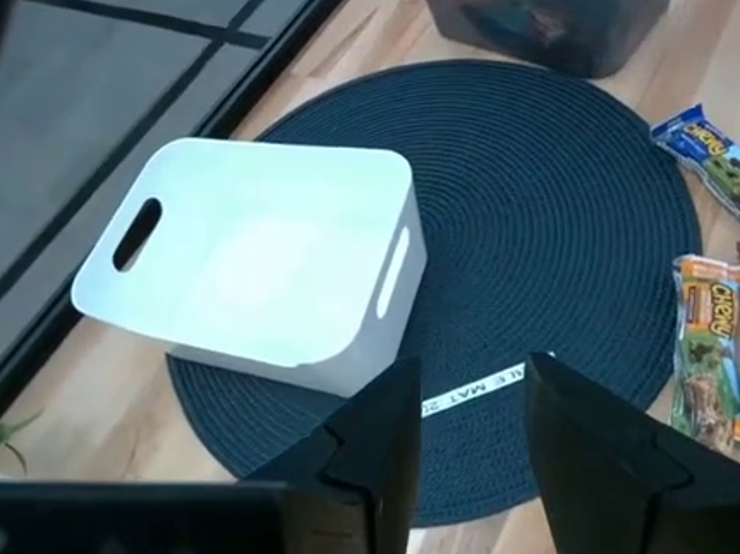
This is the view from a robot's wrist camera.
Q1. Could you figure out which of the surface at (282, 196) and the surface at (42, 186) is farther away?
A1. The surface at (42, 186)

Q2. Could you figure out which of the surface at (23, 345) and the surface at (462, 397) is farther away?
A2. The surface at (23, 345)

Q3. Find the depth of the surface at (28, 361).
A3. 43.6 centimetres

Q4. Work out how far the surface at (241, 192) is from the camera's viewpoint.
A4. 41.5 centimetres

